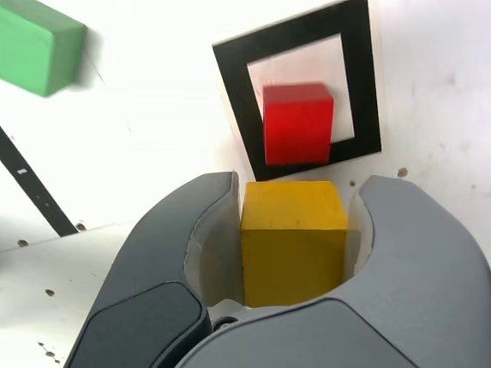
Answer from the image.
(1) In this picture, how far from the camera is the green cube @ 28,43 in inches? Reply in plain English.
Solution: 7.1 inches or so.
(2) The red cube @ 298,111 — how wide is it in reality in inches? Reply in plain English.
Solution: It's about 1.6 inches across.
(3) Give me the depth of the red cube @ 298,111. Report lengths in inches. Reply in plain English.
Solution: Estimated at 7.7 inches.
